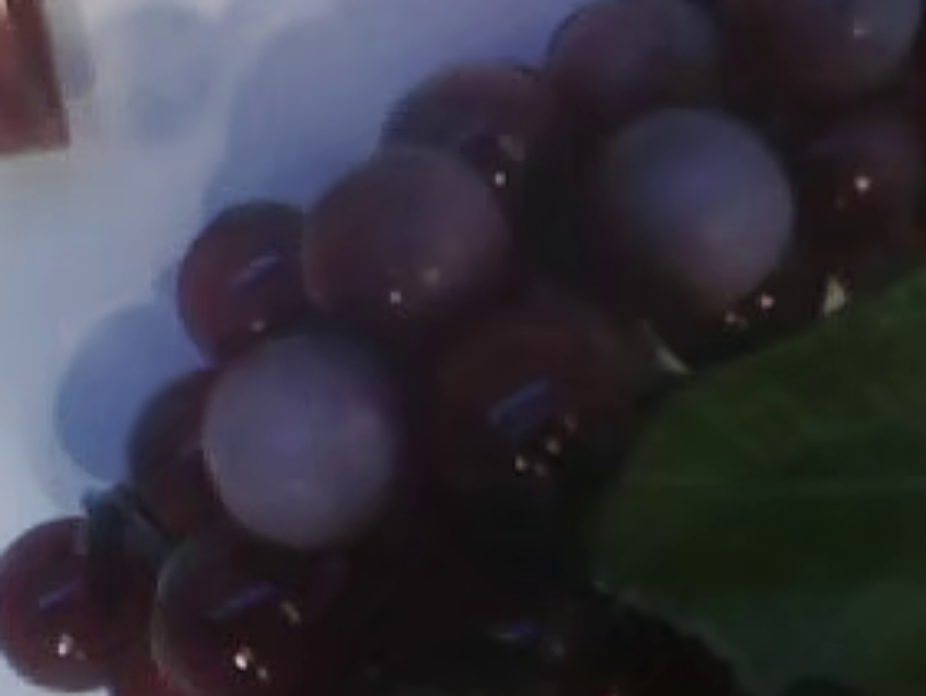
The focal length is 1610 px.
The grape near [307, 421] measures 1.7 centimetres across.
